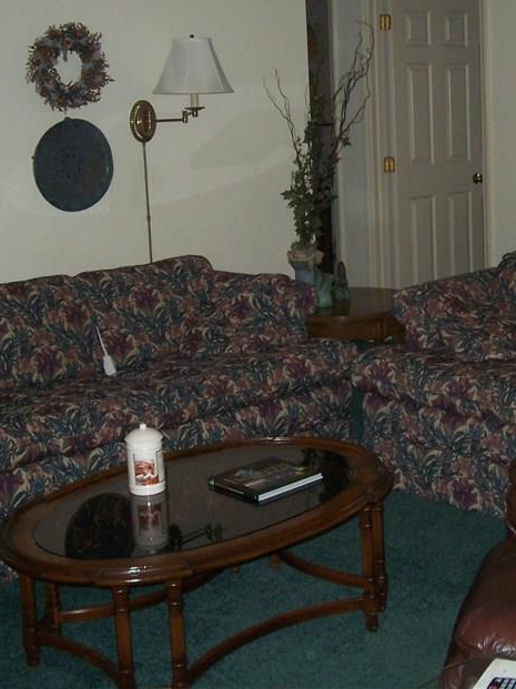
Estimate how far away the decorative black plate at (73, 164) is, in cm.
455.2
